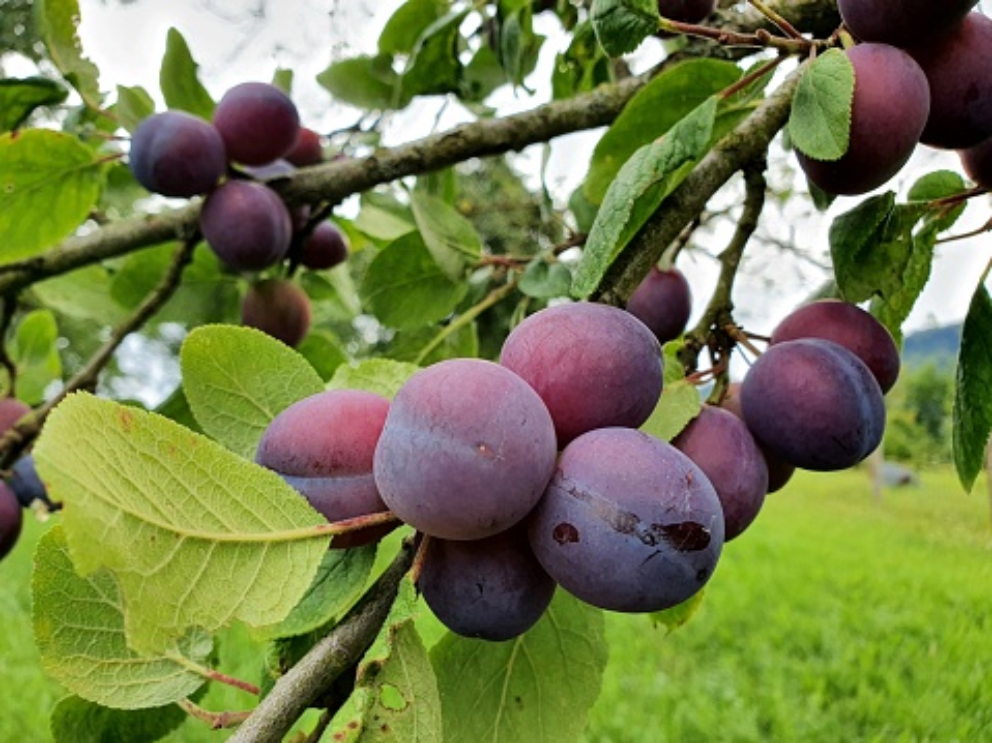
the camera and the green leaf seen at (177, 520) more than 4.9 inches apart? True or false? True.
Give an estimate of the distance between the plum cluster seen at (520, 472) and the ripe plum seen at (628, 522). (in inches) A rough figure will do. 1 inch.
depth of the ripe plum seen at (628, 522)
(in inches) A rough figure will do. 11 inches.
